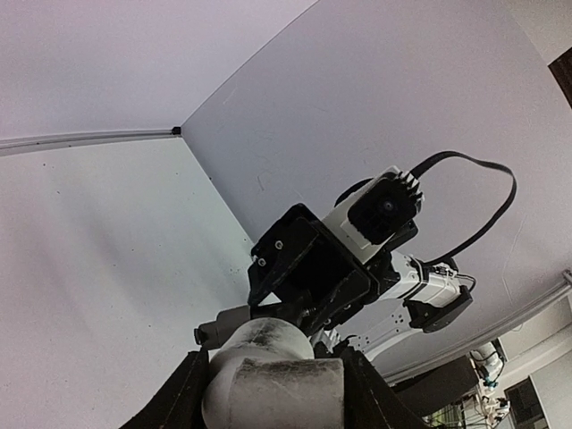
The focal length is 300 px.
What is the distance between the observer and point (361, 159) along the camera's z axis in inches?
29.53

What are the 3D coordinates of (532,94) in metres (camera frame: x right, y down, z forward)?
(0.633, -0.287, 0.537)

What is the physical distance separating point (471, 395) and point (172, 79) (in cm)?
342.0

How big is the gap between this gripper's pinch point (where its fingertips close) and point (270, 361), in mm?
11

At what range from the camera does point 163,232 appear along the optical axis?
0.62 meters

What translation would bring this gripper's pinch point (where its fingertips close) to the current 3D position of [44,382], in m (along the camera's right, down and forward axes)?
(-0.312, 0.179, 0.181)

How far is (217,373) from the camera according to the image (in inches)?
3.27

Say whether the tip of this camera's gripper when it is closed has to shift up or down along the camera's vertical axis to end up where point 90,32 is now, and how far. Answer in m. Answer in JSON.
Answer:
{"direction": "up", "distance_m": 0.337}

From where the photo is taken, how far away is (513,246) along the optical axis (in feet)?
2.10

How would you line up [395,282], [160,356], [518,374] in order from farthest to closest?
[518,374] > [160,356] > [395,282]

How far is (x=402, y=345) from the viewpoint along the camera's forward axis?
81.4 centimetres

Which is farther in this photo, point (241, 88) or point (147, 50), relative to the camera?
point (241, 88)

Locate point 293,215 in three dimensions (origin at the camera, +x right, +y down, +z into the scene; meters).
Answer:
(0.012, 0.005, 0.251)

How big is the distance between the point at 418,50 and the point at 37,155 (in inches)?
34.44

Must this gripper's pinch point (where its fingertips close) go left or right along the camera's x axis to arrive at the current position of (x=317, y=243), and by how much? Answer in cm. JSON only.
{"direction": "right", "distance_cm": 3.0}

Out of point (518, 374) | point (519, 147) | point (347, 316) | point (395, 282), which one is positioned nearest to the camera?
point (347, 316)

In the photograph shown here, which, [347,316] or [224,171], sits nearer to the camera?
[347,316]

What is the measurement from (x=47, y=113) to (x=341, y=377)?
64.0 centimetres

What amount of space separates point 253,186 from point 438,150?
0.51 meters

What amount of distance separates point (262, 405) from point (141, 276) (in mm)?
516

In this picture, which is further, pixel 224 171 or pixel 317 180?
pixel 224 171

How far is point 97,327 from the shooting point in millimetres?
391

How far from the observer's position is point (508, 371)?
3681mm

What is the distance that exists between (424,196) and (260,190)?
45.0cm

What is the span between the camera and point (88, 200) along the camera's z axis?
501mm

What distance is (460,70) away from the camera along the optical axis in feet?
1.97

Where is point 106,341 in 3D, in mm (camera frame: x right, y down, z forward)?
(-266, 205, 389)
